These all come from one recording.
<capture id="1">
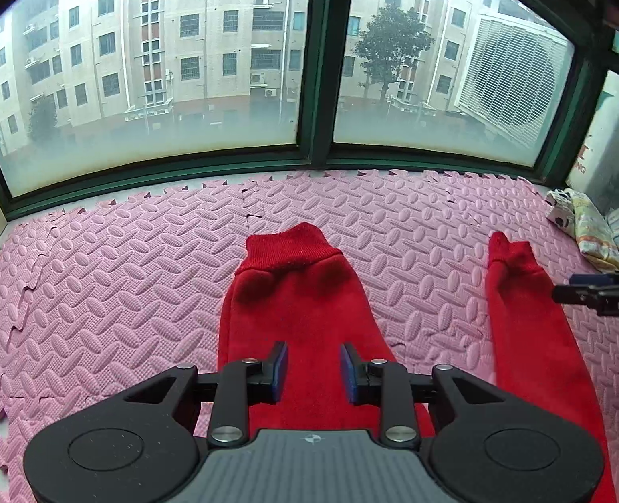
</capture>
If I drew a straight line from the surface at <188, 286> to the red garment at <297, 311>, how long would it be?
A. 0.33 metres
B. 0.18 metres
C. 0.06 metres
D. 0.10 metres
D
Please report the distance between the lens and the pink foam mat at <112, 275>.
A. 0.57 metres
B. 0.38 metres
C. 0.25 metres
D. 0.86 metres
C
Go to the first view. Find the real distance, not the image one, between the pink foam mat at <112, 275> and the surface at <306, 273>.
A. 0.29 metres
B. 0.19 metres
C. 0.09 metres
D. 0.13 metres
B
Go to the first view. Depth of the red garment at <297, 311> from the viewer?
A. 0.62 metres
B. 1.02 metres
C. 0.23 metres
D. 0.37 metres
C
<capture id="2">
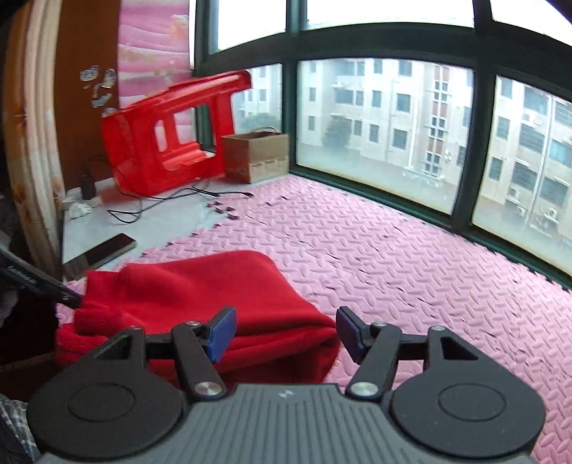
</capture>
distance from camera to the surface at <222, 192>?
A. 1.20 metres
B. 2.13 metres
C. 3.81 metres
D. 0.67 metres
D
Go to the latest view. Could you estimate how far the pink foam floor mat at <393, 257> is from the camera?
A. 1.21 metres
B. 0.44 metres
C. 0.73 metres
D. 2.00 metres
B
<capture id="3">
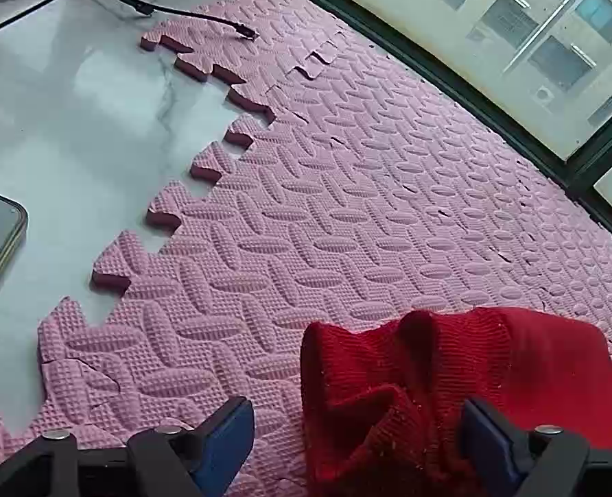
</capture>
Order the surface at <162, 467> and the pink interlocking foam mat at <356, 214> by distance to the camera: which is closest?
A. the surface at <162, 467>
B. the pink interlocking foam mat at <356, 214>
A
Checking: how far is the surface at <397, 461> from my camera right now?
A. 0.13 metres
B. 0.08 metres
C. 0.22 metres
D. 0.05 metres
A
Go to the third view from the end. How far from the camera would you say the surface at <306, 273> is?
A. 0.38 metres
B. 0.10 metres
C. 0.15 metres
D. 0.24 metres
D
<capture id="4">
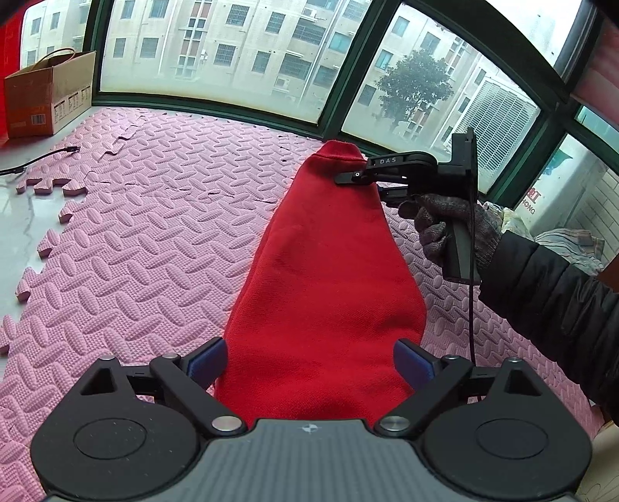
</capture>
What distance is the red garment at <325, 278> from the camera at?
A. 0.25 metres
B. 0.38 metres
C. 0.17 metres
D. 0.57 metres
A
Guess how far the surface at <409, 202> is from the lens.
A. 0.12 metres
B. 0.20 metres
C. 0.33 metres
C
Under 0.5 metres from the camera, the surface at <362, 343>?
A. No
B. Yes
B
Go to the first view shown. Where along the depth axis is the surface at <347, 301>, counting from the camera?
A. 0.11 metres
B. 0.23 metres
B
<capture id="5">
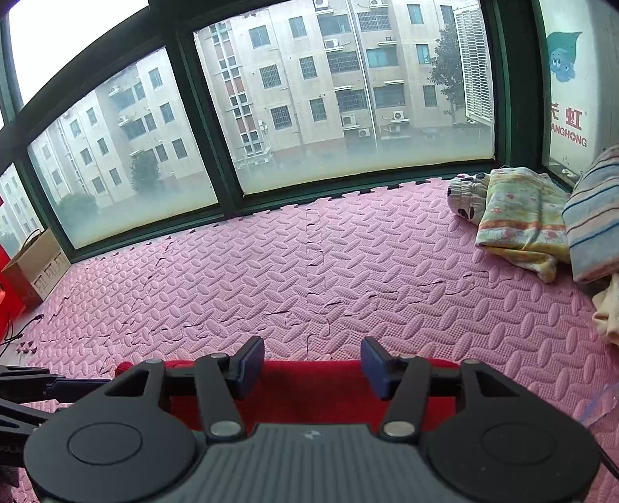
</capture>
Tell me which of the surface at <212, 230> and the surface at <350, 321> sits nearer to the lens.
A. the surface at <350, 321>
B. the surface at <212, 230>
A
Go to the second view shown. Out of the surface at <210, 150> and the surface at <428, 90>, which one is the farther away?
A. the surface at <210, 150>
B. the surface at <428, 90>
A
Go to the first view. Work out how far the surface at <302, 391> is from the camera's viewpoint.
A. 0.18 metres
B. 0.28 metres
A
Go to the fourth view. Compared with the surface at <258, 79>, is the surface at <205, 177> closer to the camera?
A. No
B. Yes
B
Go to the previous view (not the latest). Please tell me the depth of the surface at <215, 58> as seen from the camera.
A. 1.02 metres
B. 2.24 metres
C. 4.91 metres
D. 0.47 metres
D
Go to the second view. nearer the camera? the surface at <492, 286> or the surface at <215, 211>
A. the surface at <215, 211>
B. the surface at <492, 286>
B
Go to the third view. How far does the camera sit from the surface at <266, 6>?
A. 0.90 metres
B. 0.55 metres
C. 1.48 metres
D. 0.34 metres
B
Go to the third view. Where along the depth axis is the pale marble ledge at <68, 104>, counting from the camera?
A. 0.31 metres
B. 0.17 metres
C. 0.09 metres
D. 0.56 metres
A
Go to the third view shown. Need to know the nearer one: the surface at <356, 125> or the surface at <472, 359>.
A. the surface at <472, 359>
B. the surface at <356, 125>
A
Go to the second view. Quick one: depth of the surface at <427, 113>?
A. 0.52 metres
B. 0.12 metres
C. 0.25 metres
A
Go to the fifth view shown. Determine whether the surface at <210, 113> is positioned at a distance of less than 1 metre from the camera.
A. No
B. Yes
B
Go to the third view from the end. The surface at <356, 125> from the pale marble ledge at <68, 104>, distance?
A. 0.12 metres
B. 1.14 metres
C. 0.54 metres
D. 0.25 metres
D
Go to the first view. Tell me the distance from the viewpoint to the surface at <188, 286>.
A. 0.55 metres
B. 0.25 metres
B
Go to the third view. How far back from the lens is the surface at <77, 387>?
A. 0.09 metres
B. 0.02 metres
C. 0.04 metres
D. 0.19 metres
D
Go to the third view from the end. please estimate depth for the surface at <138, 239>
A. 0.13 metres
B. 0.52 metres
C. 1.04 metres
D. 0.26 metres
D
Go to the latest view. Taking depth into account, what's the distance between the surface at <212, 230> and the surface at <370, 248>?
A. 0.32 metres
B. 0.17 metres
A
